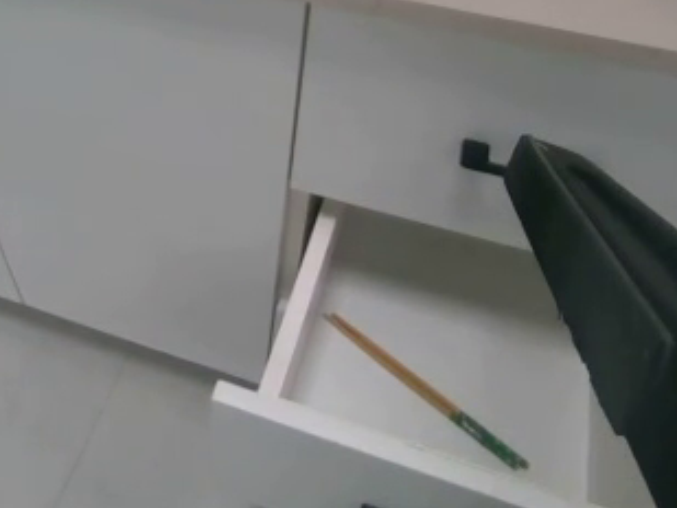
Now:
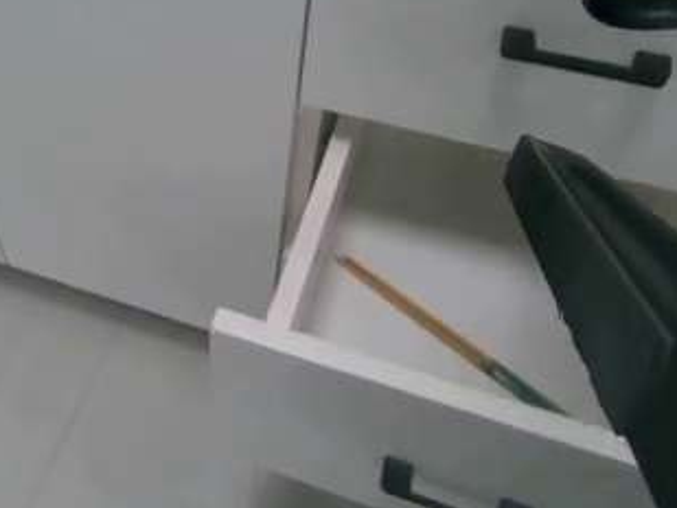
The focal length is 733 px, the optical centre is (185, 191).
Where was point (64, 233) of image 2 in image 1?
[77, 280]
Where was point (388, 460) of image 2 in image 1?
[365, 507]
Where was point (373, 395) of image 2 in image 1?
[349, 457]
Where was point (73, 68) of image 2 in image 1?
[89, 149]
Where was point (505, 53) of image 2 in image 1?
[463, 163]
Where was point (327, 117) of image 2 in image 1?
[314, 199]
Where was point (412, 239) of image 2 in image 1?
[392, 297]
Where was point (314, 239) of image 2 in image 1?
[304, 305]
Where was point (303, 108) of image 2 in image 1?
[293, 190]
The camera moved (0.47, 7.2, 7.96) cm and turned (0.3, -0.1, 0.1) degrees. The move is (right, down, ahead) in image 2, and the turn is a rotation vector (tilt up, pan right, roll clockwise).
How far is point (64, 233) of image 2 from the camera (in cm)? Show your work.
In image 1: (77, 280)
Lens distortion: small
With the camera's turn undone = (77, 280) rotated by (-0.3, 0.1, -0.1) degrees = (78, 284)
Disparity in y = 284 - 233 = 51 px
Pixels from centre = 284 - 191 = 93 px
Depth = (focal length · move down - pixels from centre · move ahead) / disparity = (733 · 7.2 - 93 · 7.96) / 51 = (5277.6 - 740.28) / 51 = 4537.32 / 51 = 89.0 cm
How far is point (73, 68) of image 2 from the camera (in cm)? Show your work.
In image 1: (89, 149)
Lens distortion: small
With the camera's turn undone = (89, 149) rotated by (-0.3, 0.1, -0.1) degrees = (90, 153)
Disparity in y = 153 - 68 = 85 px
Pixels from centre = 153 - 191 = -38 px
Depth = (focal length · move down - pixels from centre · move ahead) / disparity = (733 · 7.2 - (-38) · 7.96) / 85 = (5277.6 - (-302.48)) / 85 = 5580.08 / 85 = 65.6 cm
